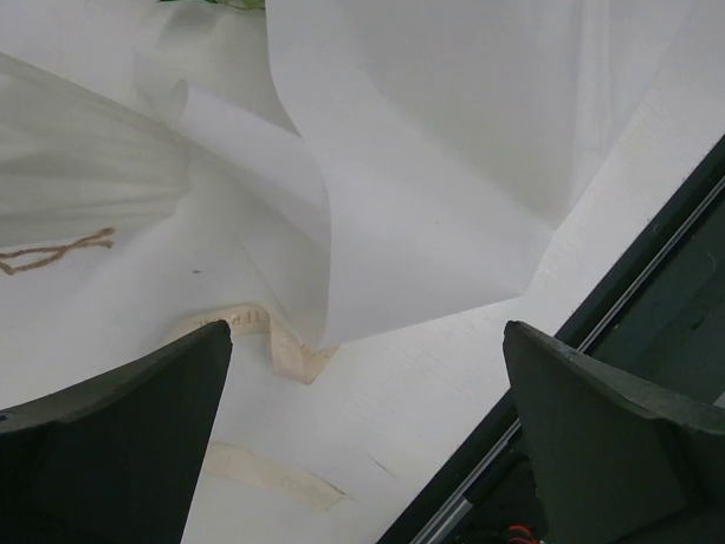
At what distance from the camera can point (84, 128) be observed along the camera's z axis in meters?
0.204

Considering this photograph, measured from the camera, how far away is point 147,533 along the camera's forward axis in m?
0.095

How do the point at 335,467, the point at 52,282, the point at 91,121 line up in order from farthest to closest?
the point at 335,467 > the point at 52,282 > the point at 91,121

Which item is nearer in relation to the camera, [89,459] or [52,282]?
[89,459]

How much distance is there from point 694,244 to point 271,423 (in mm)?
398

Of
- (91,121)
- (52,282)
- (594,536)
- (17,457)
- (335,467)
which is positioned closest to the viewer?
(17,457)

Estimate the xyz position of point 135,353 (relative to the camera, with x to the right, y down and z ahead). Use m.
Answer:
(-0.182, 0.065, 0.372)

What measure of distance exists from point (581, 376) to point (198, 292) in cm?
32.5

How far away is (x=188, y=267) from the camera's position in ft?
1.197

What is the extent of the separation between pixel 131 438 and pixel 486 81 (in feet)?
1.153

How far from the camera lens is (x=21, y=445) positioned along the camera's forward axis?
62mm

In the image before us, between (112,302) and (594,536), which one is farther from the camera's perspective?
(112,302)

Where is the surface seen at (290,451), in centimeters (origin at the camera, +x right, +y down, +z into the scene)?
(-6.2, 15.4, 39.7)

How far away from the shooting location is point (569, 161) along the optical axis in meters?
0.375

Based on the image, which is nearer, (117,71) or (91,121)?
(91,121)

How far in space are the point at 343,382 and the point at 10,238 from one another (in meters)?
0.263

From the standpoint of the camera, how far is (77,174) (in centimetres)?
19.9

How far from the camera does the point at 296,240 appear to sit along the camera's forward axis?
14.46 inches

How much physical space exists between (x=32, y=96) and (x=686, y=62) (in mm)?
446

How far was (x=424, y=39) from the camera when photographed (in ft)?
1.133

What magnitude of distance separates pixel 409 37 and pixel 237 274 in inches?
8.76

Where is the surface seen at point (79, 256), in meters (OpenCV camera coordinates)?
(-0.217, -0.012, 0.357)

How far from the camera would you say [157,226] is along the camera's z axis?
0.358 meters
